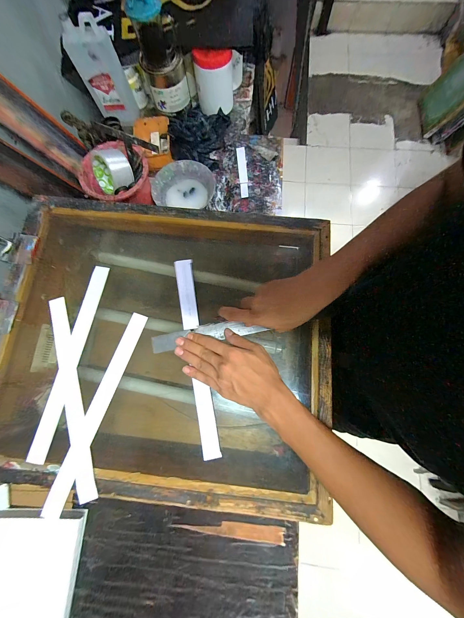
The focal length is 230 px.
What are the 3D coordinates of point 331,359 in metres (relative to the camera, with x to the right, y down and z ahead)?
(0.168, 0.084, 0.384)

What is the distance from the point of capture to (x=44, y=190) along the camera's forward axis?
0.495 m

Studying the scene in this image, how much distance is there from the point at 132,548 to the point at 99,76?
1.075 m

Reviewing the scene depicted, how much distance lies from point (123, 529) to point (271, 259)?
652mm

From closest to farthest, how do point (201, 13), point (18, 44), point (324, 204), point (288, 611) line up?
point (288, 611), point (18, 44), point (201, 13), point (324, 204)

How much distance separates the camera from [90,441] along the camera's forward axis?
1.174ft

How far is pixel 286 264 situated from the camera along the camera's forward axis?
1.760 ft

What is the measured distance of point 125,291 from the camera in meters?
0.540

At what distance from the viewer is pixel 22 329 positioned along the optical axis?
1.503 ft

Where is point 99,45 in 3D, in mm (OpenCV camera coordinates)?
(-304, -606, 505)

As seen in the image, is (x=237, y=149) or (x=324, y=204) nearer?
(x=237, y=149)

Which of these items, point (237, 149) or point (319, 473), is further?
point (237, 149)

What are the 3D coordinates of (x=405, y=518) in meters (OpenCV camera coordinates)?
(0.177, 0.212, 0.235)

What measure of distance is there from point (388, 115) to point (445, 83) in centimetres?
28.1

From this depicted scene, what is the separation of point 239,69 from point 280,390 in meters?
0.887

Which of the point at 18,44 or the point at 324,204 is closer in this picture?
the point at 18,44

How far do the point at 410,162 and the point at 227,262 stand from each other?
1.784m

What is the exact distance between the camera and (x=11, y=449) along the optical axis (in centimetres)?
42.4

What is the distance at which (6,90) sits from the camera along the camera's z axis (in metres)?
0.450

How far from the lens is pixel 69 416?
0.366m

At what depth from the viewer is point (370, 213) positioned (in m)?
1.655

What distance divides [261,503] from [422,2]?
2.764 meters

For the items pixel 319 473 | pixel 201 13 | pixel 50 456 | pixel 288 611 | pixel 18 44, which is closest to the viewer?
pixel 319 473
